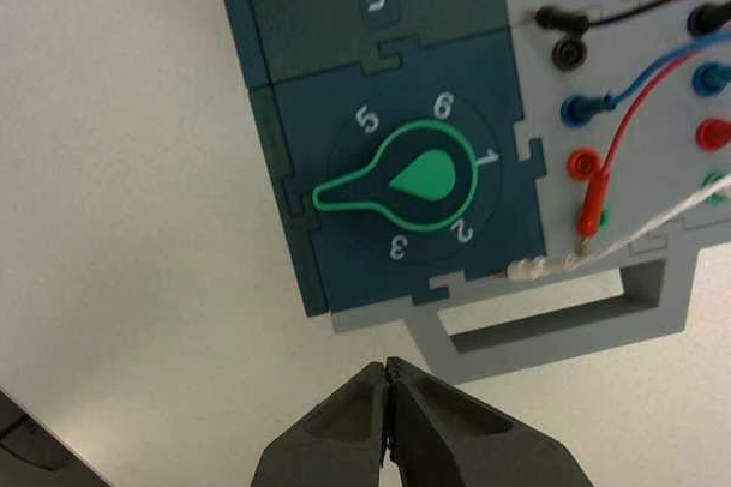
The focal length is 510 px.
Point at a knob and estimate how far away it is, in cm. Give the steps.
Location: (415, 180)
Endpoints: (375, 151), (433, 230)
Apparent span = sqrt((433 - 375)^2 + (230 - 151)^2) = 98 px
Actual span ≈ 3.8 cm
Distance = focal length * actual span / apparent span = 510 * 3.8 / 98 = 19.8 cm
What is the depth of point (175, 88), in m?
0.289
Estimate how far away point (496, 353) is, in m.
0.233
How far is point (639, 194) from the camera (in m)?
0.220
